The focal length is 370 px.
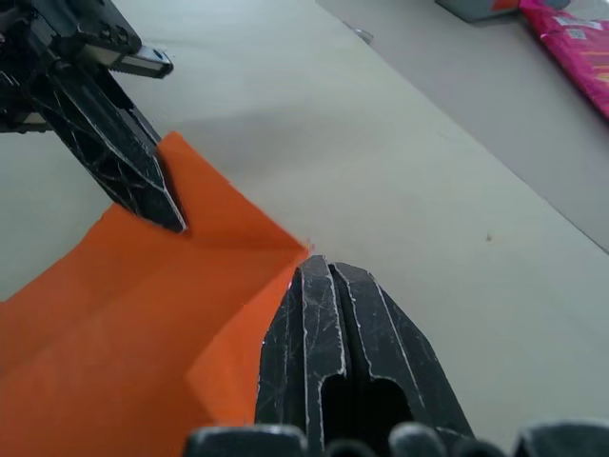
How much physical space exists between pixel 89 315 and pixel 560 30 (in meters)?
0.483

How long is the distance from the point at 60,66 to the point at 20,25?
17 mm

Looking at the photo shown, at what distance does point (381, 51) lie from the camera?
0.339 metres

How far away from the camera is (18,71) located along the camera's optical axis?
134mm

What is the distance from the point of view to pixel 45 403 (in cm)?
12.6

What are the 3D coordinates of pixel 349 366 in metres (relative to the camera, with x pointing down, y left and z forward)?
(0.023, -0.007, 0.061)

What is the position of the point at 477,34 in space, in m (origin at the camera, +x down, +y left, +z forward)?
(-0.203, -0.182, 0.391)

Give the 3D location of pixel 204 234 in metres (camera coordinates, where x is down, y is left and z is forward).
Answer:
(0.003, 0.042, 0.154)

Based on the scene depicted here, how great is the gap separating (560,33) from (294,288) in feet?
1.482

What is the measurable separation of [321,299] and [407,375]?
2.1cm

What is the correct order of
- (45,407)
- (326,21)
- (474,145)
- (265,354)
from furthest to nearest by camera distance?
1. (326,21)
2. (474,145)
3. (45,407)
4. (265,354)

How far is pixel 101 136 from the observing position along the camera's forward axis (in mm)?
136

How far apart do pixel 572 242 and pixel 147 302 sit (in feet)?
0.771

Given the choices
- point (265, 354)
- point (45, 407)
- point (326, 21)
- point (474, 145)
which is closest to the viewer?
point (265, 354)

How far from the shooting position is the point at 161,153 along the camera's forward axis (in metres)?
0.153

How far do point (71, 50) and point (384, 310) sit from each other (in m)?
0.142

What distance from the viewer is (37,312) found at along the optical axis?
0.469 feet

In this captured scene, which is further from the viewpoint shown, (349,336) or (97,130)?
(97,130)

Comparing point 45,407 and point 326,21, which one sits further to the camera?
point 326,21

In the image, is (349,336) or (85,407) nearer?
(349,336)

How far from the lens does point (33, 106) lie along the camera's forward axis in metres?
0.138

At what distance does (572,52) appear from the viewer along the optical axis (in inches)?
14.07

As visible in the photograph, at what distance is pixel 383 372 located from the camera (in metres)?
0.059
